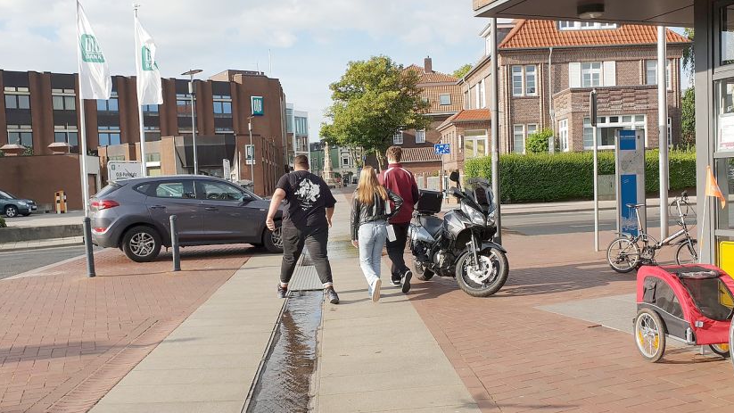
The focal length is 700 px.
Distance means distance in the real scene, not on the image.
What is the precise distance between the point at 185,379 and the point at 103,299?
4530mm

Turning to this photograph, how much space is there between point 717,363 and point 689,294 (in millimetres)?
628

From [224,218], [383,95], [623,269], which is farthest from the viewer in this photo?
[383,95]

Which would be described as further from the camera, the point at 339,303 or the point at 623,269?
the point at 623,269

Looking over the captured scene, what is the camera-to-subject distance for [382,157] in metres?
52.7

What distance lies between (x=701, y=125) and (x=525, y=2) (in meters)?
2.09

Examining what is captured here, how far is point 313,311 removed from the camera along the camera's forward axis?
794 centimetres

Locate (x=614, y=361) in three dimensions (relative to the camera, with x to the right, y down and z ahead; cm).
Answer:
(185, 116, 525)

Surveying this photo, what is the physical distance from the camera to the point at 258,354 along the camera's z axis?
5.96m

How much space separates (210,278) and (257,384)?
5.98 metres

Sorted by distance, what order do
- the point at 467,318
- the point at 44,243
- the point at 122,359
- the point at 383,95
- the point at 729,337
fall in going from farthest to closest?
the point at 383,95, the point at 44,243, the point at 467,318, the point at 122,359, the point at 729,337

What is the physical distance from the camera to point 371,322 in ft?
23.2

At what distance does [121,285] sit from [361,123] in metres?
42.3

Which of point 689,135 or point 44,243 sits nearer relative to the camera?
point 44,243

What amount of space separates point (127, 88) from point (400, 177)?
6575cm

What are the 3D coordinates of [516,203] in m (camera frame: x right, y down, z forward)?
(6.74, -0.12, 31.59)

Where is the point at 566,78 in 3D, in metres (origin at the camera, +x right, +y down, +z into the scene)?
(11.48, -7.33, 40.53)

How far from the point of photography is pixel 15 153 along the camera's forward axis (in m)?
51.2

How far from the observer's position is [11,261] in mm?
14955

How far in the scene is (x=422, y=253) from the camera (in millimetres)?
9004

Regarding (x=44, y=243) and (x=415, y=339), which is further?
(x=44, y=243)

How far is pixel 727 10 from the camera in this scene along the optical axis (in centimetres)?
612

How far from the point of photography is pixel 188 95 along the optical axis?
73.0m
